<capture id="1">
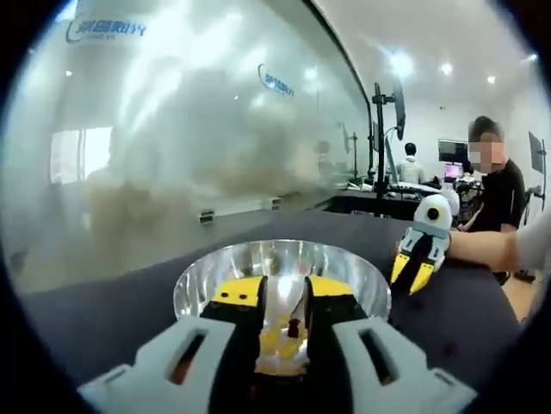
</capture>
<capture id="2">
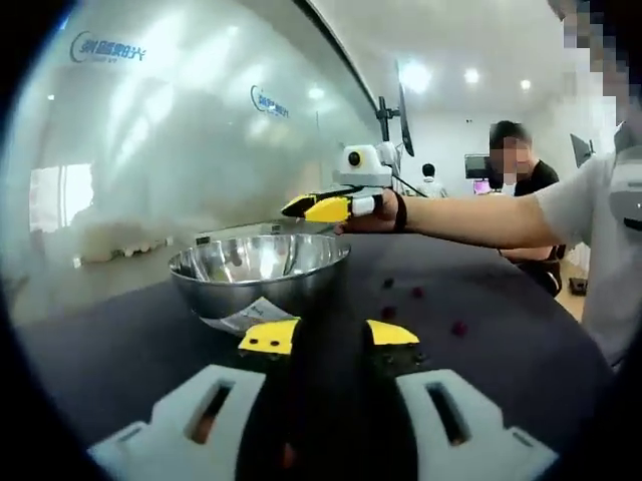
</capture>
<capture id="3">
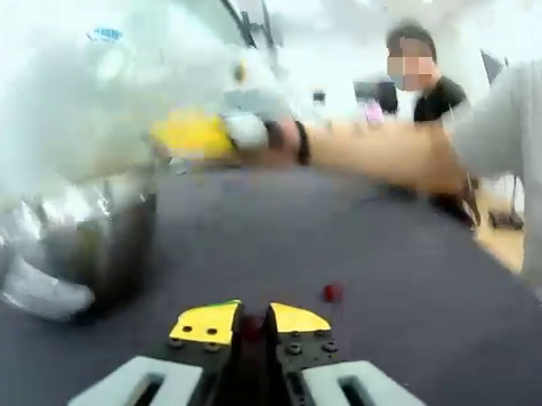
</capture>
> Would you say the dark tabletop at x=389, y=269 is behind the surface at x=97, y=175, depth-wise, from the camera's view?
No
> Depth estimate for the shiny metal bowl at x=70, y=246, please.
9.4 cm
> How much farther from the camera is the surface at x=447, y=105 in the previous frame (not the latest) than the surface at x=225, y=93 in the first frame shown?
242.1 cm
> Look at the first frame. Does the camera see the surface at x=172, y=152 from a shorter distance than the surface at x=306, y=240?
Yes
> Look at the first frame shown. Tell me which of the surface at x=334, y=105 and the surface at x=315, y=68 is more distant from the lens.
The surface at x=334, y=105
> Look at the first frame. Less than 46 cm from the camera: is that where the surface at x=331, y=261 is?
Yes
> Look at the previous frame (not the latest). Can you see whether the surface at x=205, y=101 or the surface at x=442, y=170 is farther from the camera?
The surface at x=442, y=170
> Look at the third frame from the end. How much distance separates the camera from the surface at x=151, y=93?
27.6 cm
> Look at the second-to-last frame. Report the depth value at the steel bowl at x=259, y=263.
27.9 cm
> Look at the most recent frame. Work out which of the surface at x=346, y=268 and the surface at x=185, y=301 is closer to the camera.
The surface at x=185, y=301
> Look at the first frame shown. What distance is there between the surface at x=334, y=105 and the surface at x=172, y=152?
130.5 cm
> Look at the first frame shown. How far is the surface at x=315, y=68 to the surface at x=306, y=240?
106.1 cm
